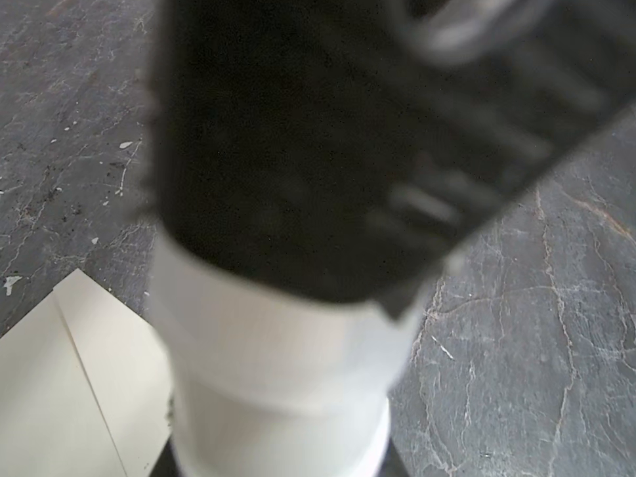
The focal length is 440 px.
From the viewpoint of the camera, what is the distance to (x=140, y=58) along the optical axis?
1.166 ft

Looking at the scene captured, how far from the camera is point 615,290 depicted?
0.287 m

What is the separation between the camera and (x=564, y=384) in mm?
249

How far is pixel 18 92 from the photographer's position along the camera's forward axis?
312mm

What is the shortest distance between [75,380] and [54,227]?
0.092 meters

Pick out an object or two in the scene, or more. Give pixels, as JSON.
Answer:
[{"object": "small white tube", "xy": [281, 392]}]

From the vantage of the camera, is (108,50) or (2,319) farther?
(108,50)

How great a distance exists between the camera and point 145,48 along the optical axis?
364 millimetres

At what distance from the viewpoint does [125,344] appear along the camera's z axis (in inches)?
8.80

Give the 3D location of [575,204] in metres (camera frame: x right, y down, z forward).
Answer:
(0.178, -0.025, 0.324)

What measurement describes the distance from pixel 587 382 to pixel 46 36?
18.13 inches

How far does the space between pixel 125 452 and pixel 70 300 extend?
0.079 metres

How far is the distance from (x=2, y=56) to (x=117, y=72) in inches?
3.95

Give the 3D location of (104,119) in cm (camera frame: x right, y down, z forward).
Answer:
(-16.1, -8.4, 30.9)

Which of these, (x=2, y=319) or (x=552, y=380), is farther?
(x=552, y=380)

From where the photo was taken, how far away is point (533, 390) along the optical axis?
24.5 cm

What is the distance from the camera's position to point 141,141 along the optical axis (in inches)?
11.87
